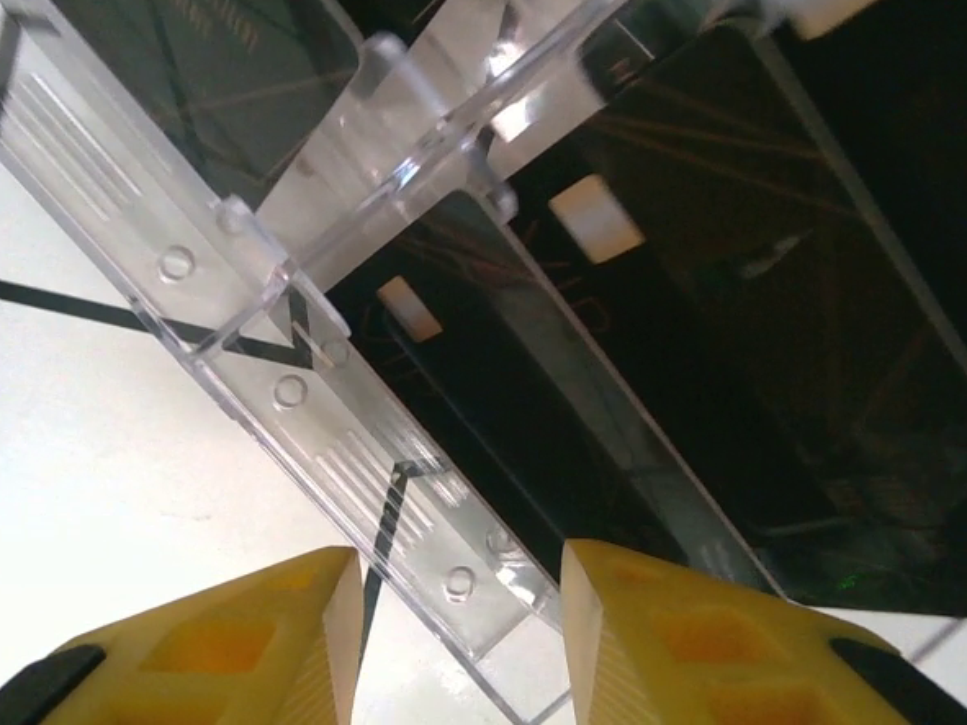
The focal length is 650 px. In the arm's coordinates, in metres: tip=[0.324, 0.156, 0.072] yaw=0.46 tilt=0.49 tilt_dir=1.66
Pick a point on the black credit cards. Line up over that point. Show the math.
Black credit cards: pixel (692, 300)
Going straight down, the gripper lands at: (409, 483)
Offset right in the picture ≈ 0.028 m
Offset up in the picture ≈ 0.039 m
Picture right, in the arm's axes = (cos(yaw), sin(yaw)) = (cos(0.46), sin(0.46)) = (0.896, 0.444)
Picture up, in the arm's axes = (-sin(yaw), cos(yaw)) = (-0.444, 0.896)
Move = offset right * picture right + offset up * picture up = 0.028 * (0.896, 0.444) + 0.039 * (-0.444, 0.896) = (0.008, 0.047) m
New position = tip + move = (0.324, 0.156) + (0.008, 0.047) = (0.332, 0.203) m
Distance to move = sqrt(0.008^2 + 0.047^2) = 0.048 m
Lined up before the move (within 0.02 m)? 0.048 >= 0.02, so no
